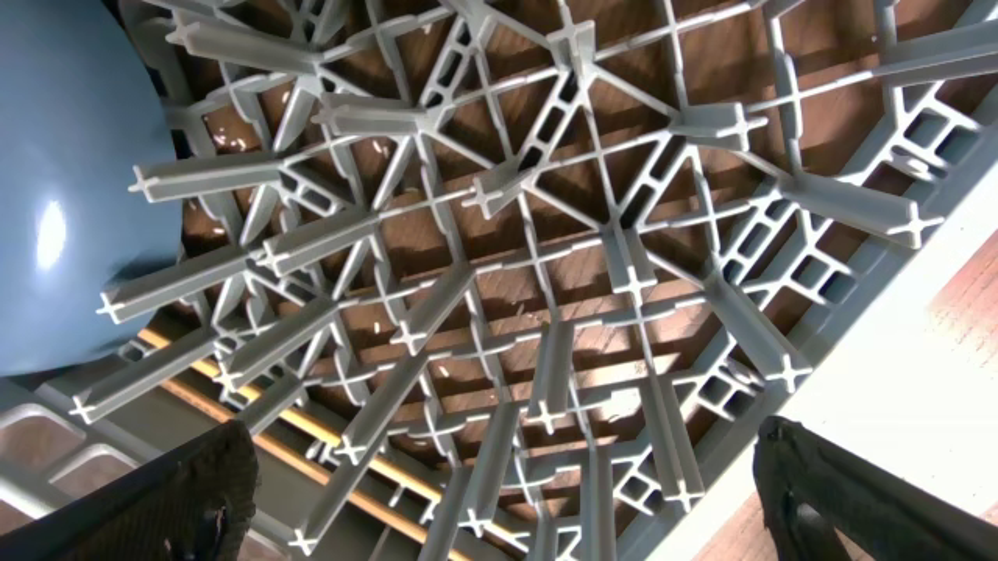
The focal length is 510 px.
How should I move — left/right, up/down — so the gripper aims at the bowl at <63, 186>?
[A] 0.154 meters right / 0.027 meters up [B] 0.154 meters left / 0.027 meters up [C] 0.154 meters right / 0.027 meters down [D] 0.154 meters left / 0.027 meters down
B
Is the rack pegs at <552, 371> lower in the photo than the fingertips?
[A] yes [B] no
B
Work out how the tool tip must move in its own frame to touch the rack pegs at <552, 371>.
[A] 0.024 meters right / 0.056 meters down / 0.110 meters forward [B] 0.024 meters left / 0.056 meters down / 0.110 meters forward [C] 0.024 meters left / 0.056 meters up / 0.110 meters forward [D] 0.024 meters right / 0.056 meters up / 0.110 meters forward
A
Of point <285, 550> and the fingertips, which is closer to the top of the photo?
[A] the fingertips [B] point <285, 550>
A
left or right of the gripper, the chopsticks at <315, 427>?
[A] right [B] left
B
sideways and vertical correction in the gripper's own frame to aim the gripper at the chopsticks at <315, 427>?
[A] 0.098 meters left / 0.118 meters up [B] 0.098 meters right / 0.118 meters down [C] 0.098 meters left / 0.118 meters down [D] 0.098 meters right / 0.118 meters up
C
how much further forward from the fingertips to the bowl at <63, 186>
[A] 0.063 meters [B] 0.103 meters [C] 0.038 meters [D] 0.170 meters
B
